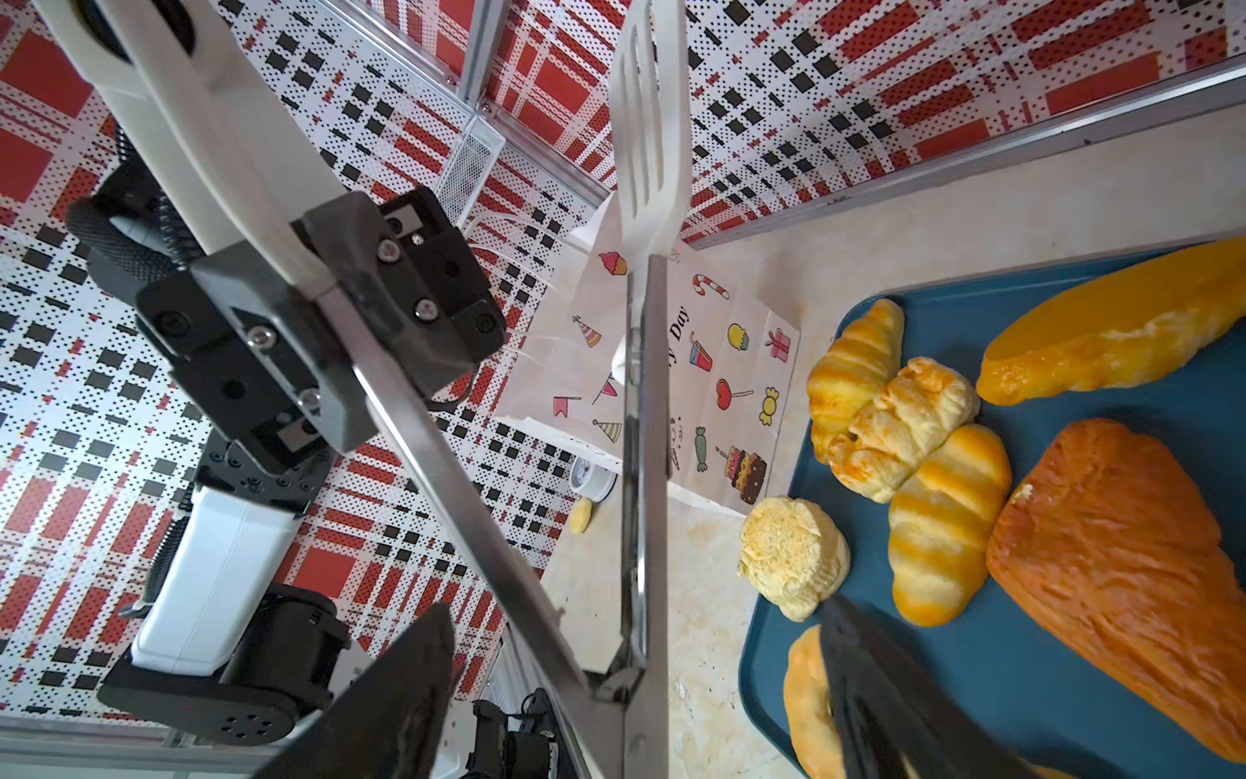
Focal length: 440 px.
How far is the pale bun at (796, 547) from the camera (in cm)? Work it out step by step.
True size: about 8.2 cm
Endpoints: (756, 588), (828, 516)
Apparent size = sqrt((828 - 756)^2 + (588 - 516)^2) = 102 px
Depth = focal length * true size / apparent size = 440 * 8.2 / 102 = 35.4 cm
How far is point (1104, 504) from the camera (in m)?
0.22
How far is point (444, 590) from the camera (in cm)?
80.3
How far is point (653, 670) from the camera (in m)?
0.11
